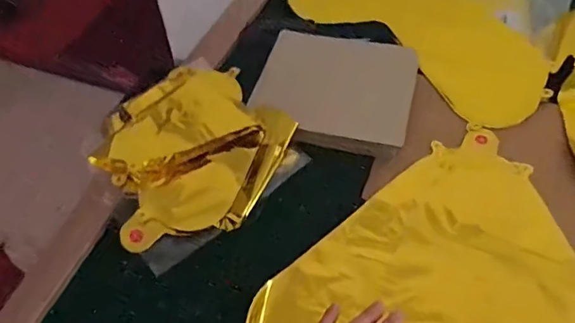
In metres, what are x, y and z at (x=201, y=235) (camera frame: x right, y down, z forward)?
(-0.100, 0.086, 0.570)

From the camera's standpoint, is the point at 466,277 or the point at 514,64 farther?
the point at 514,64

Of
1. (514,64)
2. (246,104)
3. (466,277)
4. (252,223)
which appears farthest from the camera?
(514,64)

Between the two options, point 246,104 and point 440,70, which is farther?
point 440,70

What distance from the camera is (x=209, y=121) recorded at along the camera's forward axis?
61.8 centimetres

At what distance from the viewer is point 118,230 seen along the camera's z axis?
0.562m

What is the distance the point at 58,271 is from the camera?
545mm

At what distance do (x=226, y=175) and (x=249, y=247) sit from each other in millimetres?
92

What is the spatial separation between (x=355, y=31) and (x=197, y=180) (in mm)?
362

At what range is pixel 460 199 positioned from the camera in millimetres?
577

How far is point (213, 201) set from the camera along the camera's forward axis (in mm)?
583

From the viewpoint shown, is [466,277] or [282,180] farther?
[282,180]

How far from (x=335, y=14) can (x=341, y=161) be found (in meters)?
0.296

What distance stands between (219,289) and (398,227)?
220mm

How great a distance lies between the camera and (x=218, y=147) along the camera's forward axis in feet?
2.008

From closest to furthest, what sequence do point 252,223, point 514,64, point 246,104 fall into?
point 252,223, point 246,104, point 514,64

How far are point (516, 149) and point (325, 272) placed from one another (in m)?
0.300

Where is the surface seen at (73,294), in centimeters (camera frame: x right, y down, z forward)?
(-23.1, 14.4, 53.3)

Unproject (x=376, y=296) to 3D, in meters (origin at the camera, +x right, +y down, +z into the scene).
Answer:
(0.095, 0.144, 0.529)

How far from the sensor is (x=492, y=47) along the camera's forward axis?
2.454ft

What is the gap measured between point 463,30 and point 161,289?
1.909ft

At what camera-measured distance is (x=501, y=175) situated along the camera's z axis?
591mm

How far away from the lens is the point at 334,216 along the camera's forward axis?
61.2 centimetres
